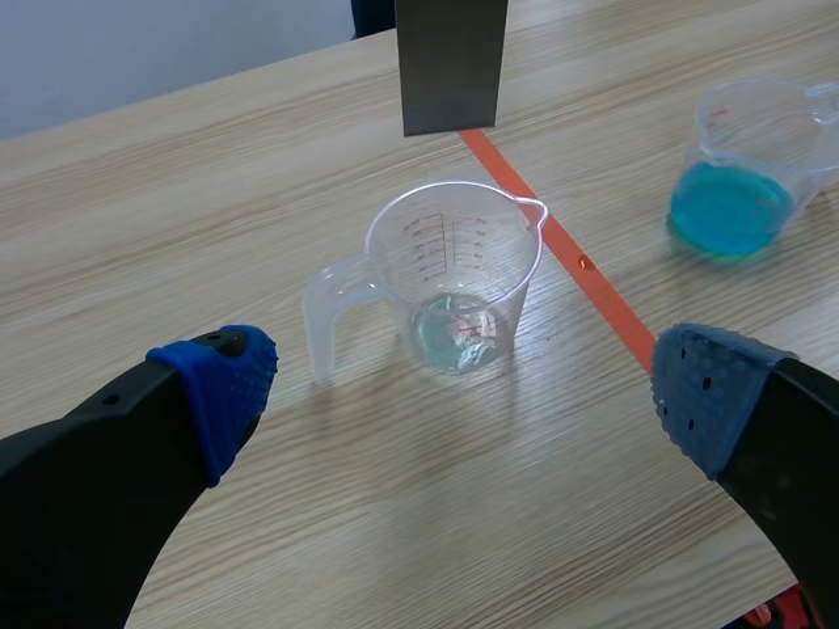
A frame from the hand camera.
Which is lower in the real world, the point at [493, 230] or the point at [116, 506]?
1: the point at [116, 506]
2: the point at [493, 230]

2

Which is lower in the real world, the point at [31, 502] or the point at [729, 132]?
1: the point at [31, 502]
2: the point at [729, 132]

2

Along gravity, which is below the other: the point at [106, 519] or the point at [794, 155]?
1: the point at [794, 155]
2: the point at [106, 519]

1

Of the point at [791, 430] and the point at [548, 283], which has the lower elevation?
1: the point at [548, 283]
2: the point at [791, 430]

1

